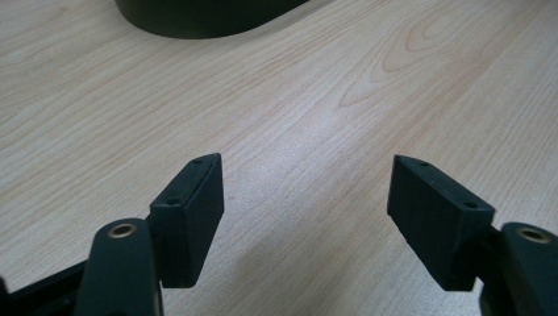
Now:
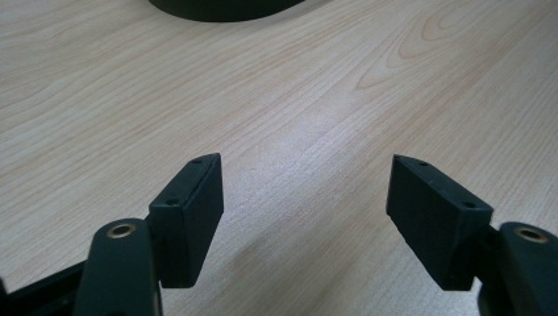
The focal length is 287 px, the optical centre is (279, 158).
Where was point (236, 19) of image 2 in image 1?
[215, 35]
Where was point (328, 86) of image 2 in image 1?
[310, 104]
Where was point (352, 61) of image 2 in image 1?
[334, 76]
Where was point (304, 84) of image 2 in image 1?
[285, 103]
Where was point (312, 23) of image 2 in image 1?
[294, 36]
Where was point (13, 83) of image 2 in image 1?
out of view
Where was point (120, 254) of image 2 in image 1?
on the gripper
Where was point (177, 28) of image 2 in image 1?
[154, 46]
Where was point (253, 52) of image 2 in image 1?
[232, 69]
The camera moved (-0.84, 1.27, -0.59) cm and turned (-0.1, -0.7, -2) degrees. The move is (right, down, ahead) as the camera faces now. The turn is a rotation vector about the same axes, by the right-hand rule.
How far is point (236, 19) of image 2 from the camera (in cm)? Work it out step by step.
Match in image 1: (215, 35)
Lens distortion: small
Without the rotation = (215, 35) rotated by (0.1, 0.7, 2) degrees = (223, 33)
Shift in y = 33 - 19 = 14 px
Pixels from centre = 33 - 158 = -125 px
Depth = (focal length · move down - pixels from centre · move ahead) / shift = (287 · 1.27 - (-125) · (-0.59)) / 14 = (364.49 - 73.75) / 14 = 290.74 / 14 = 20.8 cm
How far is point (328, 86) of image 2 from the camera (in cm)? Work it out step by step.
Match in image 1: (310, 104)
Lens distortion: small
Without the rotation = (310, 104) rotated by (0.1, 0.7, 2) degrees = (315, 105)
Shift in y = 105 - 86 = 19 px
Pixels from centre = 105 - 158 = -53 px
Depth = (focal length · move down - pixels from centre · move ahead) / shift = (287 · 1.27 - (-53) · (-0.59)) / 19 = (364.49 - 31.27) / 19 = 333.22 / 19 = 17.5 cm
